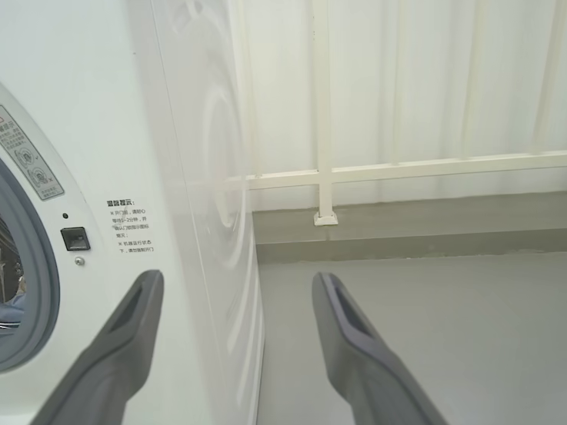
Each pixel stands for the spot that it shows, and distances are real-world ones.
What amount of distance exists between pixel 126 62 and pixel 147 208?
101 millimetres

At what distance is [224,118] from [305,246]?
2.024ft

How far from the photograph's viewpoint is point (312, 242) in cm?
103.7

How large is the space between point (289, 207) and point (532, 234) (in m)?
0.628

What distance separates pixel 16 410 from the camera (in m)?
0.385

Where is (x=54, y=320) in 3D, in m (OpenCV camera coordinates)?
(-0.223, 0.106, 0.334)

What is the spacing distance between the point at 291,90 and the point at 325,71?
10.4cm

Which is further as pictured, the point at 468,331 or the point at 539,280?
the point at 539,280

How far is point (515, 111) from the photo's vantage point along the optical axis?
3.500ft

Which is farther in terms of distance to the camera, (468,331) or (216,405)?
(468,331)

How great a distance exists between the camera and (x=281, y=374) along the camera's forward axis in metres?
0.710

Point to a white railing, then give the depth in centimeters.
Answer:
(428, 164), 104.0 centimeters

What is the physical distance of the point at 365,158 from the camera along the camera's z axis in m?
1.114

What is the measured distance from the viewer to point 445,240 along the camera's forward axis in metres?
1.040

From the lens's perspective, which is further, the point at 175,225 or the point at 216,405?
the point at 216,405

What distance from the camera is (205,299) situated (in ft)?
1.142

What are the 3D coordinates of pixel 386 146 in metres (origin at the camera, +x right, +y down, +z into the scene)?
(0.280, -0.183, 1.099)

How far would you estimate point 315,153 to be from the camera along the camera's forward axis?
110.1 cm
